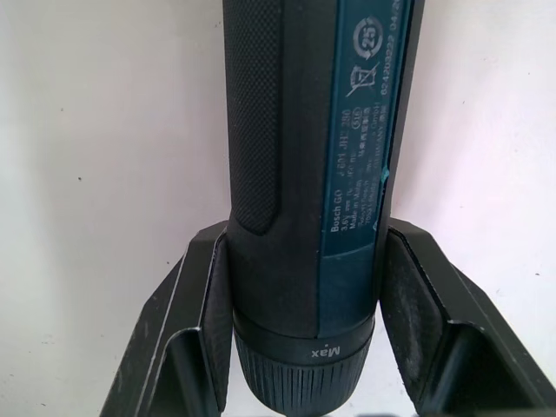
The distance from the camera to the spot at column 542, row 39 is 89 millimetres.
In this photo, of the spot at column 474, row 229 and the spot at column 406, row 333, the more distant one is the spot at column 474, row 229.
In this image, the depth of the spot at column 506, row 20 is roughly 88 millimetres.
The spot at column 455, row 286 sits 63 millimetres from the camera.
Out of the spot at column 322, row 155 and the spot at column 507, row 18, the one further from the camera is the spot at column 507, row 18.
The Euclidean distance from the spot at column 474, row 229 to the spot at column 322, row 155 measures 81 millimetres.
